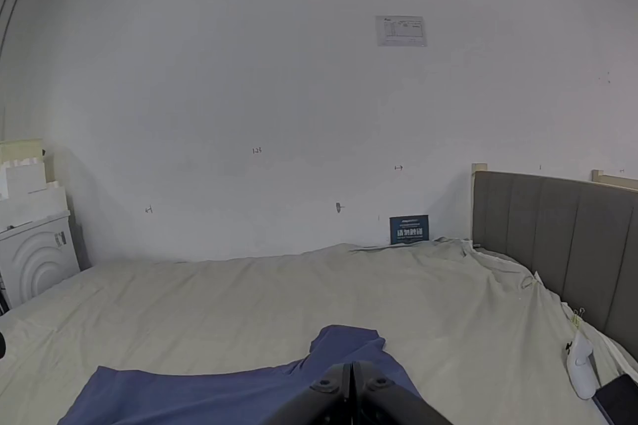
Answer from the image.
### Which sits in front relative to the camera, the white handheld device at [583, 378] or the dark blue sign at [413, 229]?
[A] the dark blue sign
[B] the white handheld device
B

